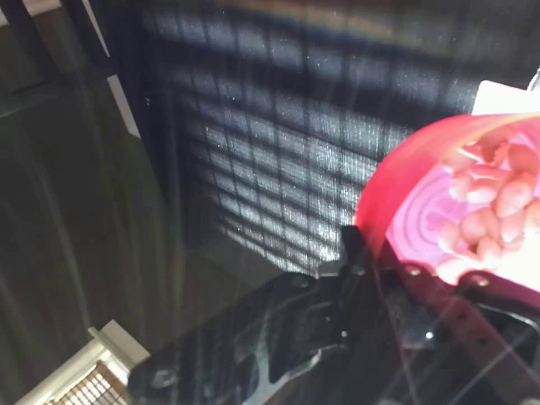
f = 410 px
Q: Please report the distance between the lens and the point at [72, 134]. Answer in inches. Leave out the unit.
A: 48.9
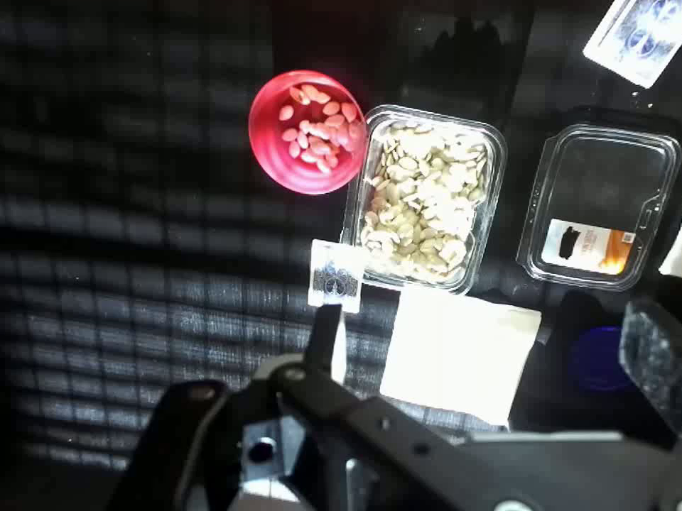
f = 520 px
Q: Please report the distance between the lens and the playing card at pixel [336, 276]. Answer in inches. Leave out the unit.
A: 25.2
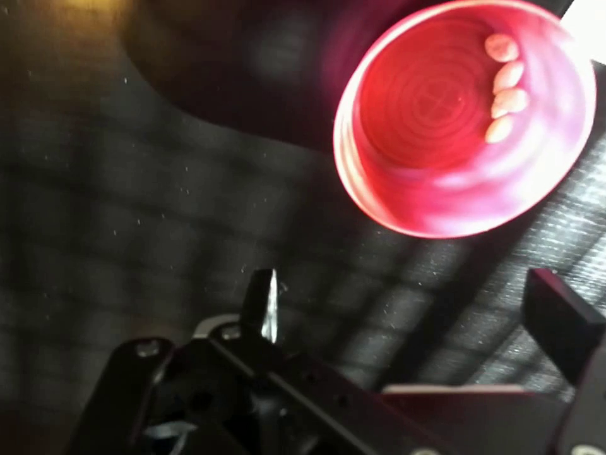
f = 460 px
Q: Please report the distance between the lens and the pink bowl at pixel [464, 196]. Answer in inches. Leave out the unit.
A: 11.0
